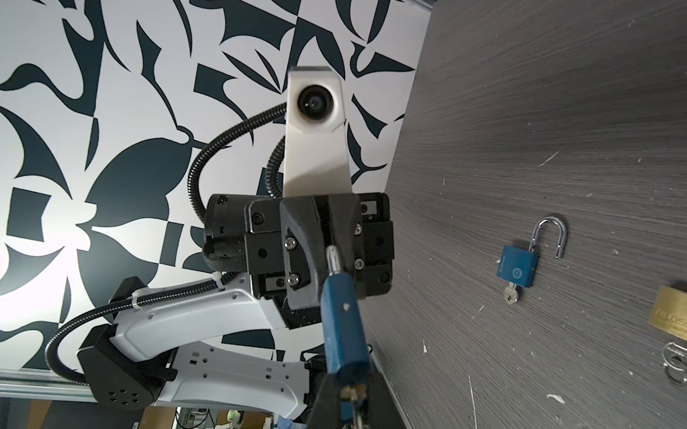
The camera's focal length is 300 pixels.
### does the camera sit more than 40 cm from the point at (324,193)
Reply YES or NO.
NO

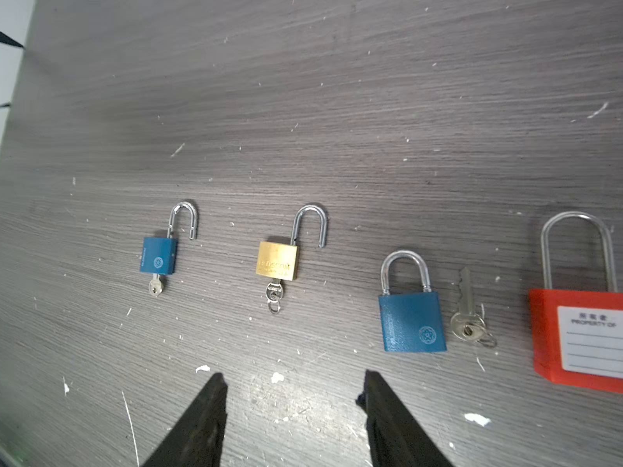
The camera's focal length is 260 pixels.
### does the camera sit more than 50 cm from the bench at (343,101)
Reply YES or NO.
NO

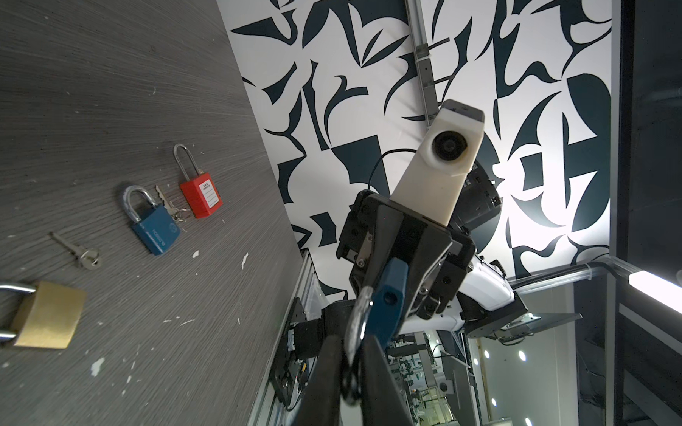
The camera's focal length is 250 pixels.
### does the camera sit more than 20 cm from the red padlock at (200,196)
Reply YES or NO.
YES

